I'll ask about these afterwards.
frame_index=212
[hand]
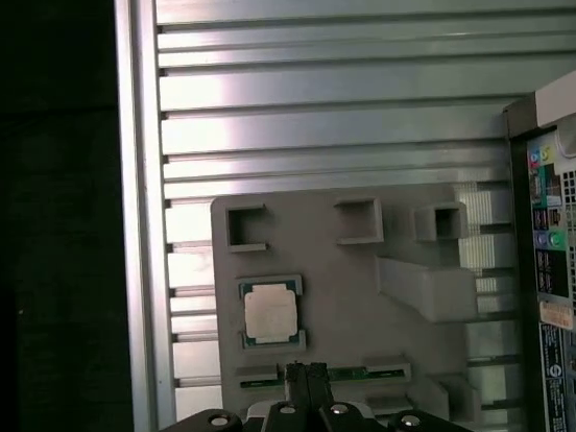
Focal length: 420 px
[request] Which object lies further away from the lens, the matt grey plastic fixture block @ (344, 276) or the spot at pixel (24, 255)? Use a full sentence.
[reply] Between the matt grey plastic fixture block @ (344, 276) and the spot at pixel (24, 255), the one lying at greater depth is the spot at pixel (24, 255).
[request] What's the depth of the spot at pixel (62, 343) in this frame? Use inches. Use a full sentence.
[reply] The camera is separated from the spot at pixel (62, 343) by 45.9 inches.
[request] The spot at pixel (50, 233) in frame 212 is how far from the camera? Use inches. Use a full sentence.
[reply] The spot at pixel (50, 233) in frame 212 appears at a camera distance of 46.4 inches.
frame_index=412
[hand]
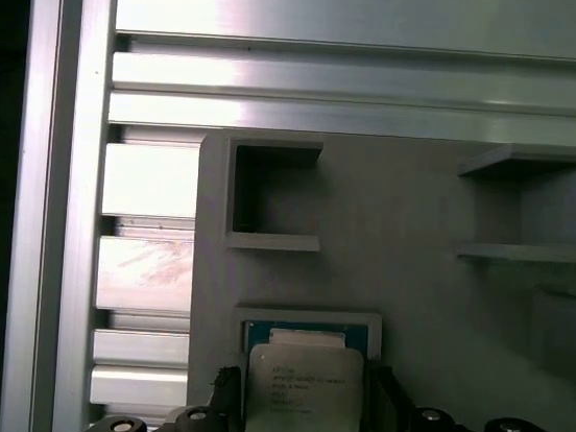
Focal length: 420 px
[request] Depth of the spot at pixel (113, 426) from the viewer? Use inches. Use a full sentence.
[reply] From where the picture was taken, the spot at pixel (113, 426) is about 4.1 inches away.
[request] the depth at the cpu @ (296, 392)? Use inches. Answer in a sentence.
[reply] The camera's distance to the cpu @ (296, 392) comes out to 6.0 inches.
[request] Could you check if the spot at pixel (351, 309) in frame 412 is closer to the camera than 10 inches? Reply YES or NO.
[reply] YES
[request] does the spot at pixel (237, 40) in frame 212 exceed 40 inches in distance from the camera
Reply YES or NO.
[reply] NO
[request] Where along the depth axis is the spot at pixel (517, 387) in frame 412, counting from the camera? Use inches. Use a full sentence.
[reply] Relative to the camera, the spot at pixel (517, 387) in frame 412 sits at a depth of 6.7 inches.
